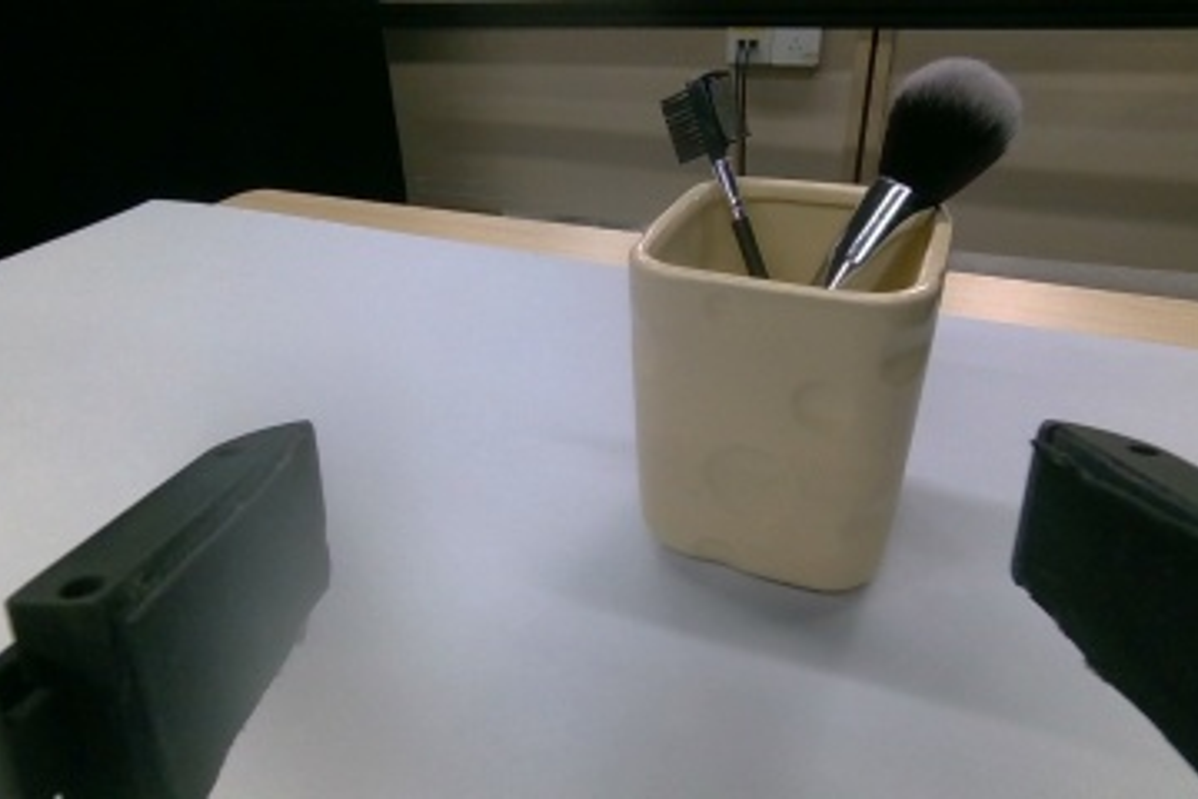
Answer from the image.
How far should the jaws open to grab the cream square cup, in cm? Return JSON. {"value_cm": 7.7}
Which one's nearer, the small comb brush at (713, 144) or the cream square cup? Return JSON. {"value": "cream square cup"}
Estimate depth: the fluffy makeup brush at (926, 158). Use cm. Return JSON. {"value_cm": 20.1}
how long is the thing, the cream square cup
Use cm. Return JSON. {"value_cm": 12.7}
